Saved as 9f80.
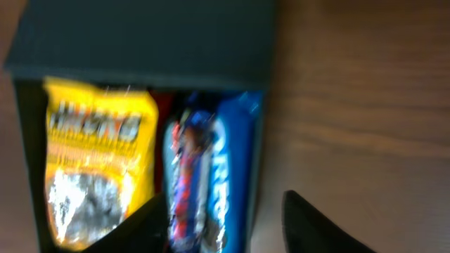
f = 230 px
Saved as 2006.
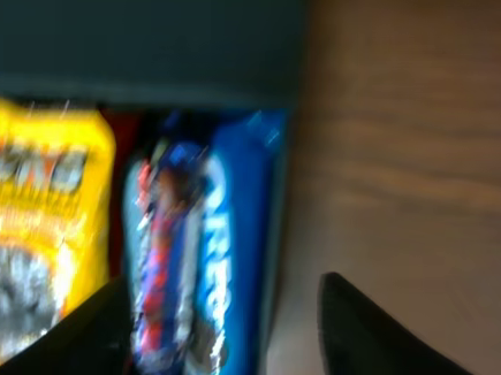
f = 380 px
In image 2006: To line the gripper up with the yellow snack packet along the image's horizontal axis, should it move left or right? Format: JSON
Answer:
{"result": "left"}
